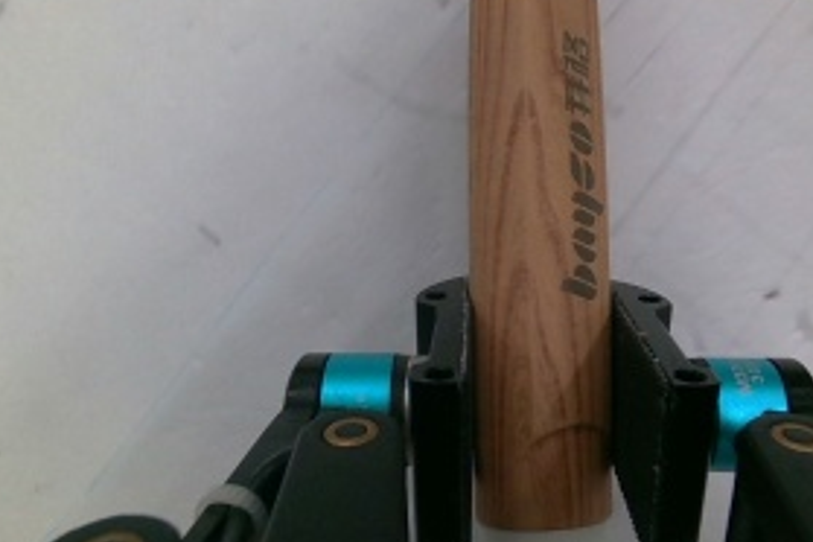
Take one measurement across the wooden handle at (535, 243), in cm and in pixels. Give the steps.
Physical size: about 2.0 cm
Edges: (470, 243), (607, 243)
Size in pixels = 607 - 470 = 137 px
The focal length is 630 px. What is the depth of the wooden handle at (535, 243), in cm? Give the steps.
Distance from the camera = focal length * physical size / size in pixels = 630 * 2.0 / 137 = 9.2 cm
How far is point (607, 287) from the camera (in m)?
0.091
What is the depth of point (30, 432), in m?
0.118
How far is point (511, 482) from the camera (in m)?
0.087
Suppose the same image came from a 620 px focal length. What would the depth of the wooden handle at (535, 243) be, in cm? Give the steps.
Distance from the camera = focal length * physical size / size in pixels = 620 * 2.0 / 137 = 9.1 cm
